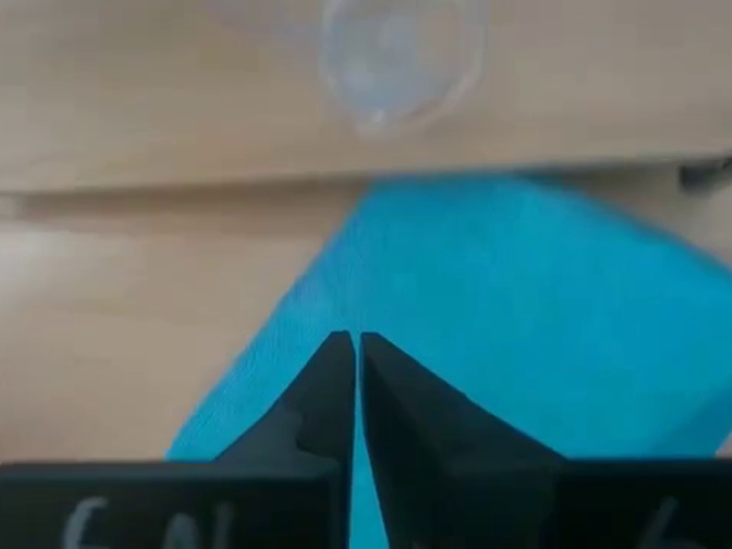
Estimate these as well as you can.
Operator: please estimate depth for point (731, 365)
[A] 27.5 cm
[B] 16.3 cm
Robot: [B]
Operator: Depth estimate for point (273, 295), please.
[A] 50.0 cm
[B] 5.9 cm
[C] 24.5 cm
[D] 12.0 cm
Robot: [C]
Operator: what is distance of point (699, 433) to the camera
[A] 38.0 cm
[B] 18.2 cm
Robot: [B]
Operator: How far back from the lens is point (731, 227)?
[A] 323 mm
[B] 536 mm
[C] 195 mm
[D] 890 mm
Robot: [C]
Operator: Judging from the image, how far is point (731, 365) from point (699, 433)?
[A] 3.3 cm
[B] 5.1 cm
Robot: [A]
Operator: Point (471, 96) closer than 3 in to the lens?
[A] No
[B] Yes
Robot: [A]
